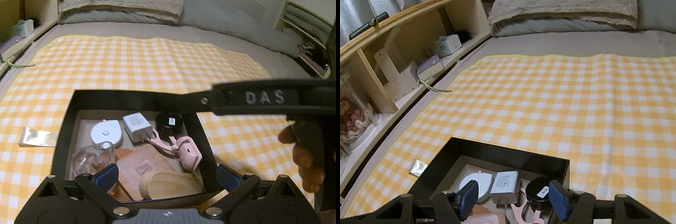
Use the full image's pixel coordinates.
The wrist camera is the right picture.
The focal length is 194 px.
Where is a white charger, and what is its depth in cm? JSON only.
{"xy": [505, 185], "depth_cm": 26.2}
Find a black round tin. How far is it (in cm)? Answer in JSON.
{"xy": [537, 193], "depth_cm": 24.6}
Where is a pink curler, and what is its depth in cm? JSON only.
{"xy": [520, 217], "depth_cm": 23.6}
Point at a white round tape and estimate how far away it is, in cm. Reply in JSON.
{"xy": [485, 185], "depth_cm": 28.7}
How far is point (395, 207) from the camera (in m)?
0.07
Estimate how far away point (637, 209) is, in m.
0.07
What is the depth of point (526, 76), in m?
0.54
